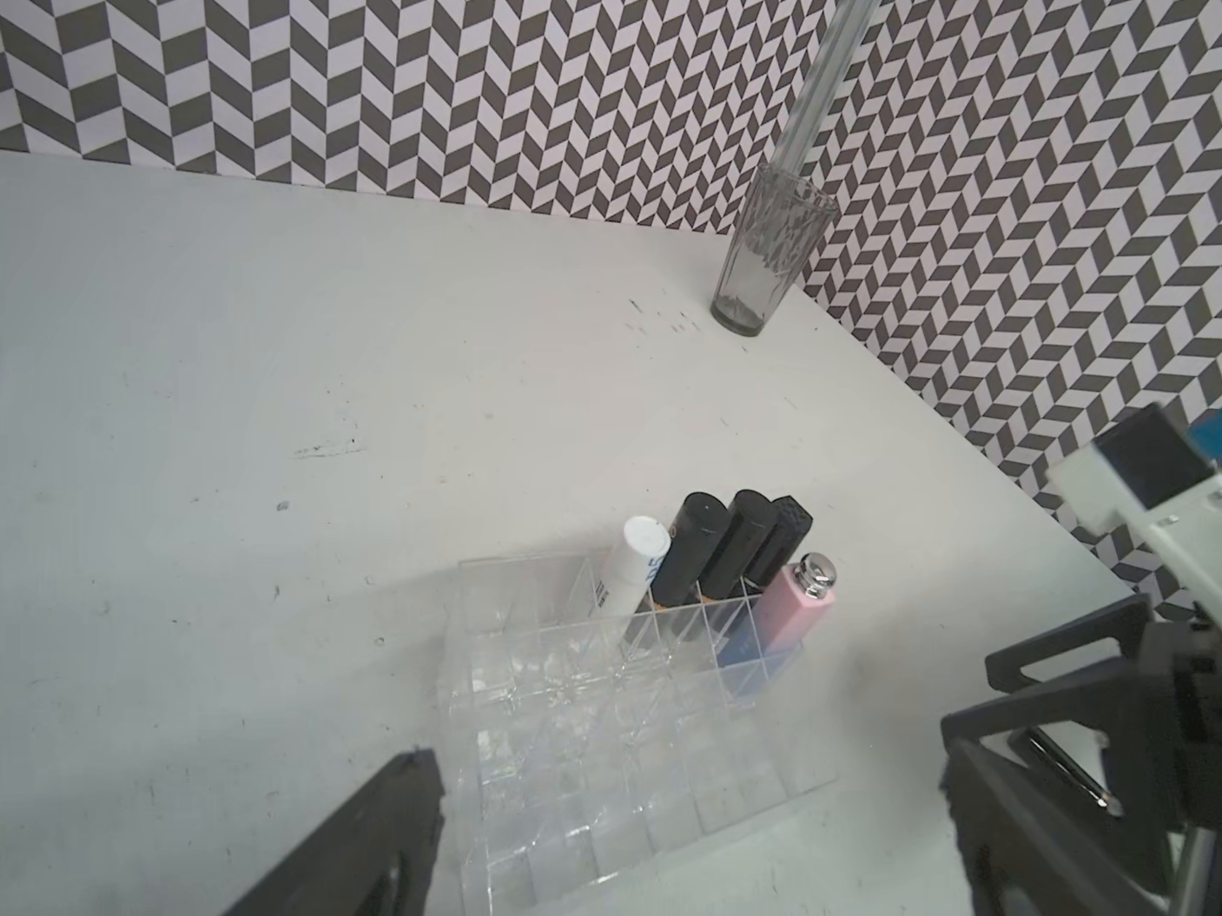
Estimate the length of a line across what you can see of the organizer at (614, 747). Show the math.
Actual size ≈ 18.5 cm
Edges: (444, 742), (812, 713)
Size in pixels = √((812 - 444)² + (742 - 713)²) = 369 px
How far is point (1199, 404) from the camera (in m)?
0.547
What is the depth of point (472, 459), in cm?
35.1
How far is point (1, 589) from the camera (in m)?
0.217
